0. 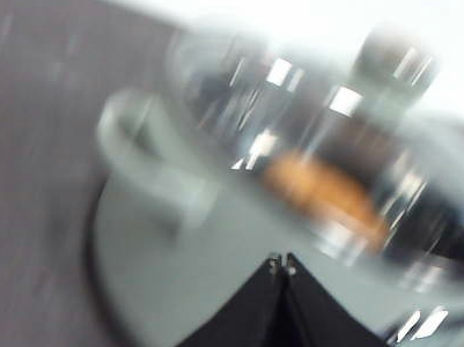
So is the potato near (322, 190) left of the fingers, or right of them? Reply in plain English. Right, no doubt.
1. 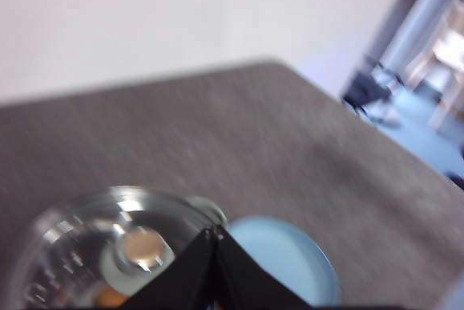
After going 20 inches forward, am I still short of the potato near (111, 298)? no
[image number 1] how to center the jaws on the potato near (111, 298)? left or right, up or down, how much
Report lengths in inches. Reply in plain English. That's 4.3 inches to the left and 8.0 inches down.
